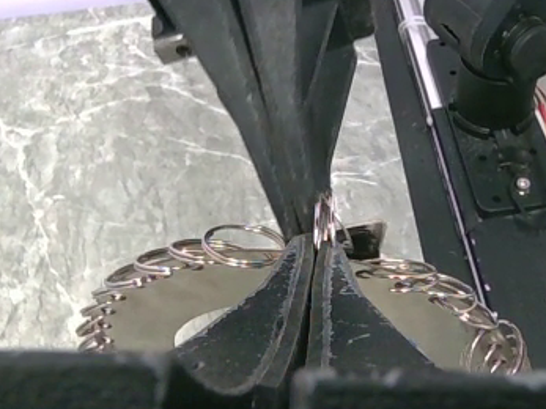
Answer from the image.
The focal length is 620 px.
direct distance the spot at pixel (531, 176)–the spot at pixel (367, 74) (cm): 18.3
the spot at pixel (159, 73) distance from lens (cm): 59.5
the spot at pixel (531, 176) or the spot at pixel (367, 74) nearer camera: spot at pixel (531, 176)
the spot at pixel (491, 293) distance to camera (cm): 40.4
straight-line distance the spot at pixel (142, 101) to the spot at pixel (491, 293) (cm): 35.2
